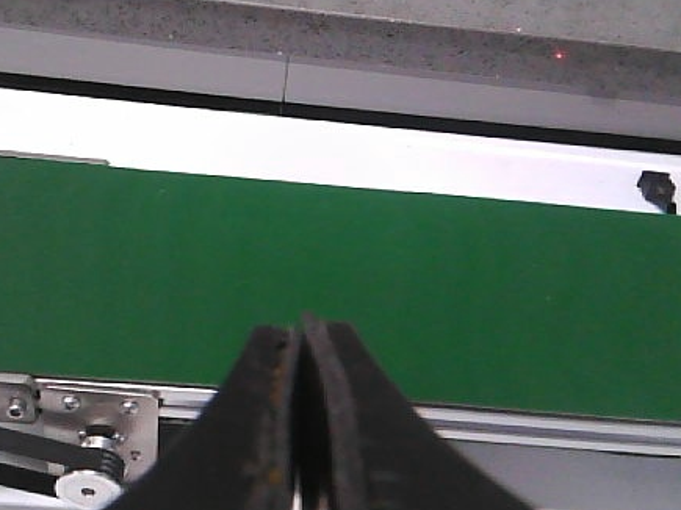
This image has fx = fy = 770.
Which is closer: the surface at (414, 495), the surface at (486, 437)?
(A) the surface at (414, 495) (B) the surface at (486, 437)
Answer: A
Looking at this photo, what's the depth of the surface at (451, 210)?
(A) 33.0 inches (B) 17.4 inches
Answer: B
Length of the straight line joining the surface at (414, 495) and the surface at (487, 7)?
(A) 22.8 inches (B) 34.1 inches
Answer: A
